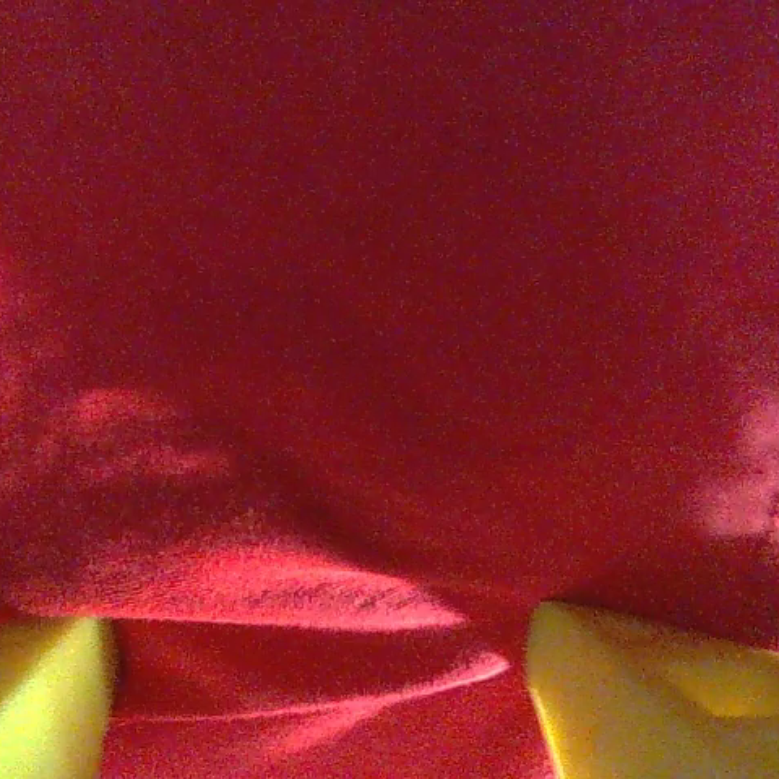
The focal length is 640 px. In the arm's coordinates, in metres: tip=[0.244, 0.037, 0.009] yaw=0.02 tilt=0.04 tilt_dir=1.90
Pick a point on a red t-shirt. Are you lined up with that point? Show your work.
Red t-shirt: pixel (301, 341)
Going straight down, the gripper lands at: (325, 631)
Error right in the image ~ -0.003 m
Error up in the image ~ 0.046 m
Image right, in the arm's axes = (cos(yaw), sin(yaw)) = (cos(0.02), sin(0.02)) = (1.000, 0.020)
Image up, in the arm's axes = (-sin(yaw), cos(yaw)) = (-0.020, 1.000)
Move = error right * image right + error up * image up = -0.003 * (1.000, 0.020) + 0.046 * (-0.020, 1.000) = (-0.004, 0.046) m
Goal = tip + move = (0.244, 0.037) + (-0.004, 0.046) = (0.240, 0.083) m
Distance to move = sqrt((-0.004)**2 + 0.046**2) = 0.046 m
Lined up (within 0.02 m)? 0.046 >= 0.02, so no
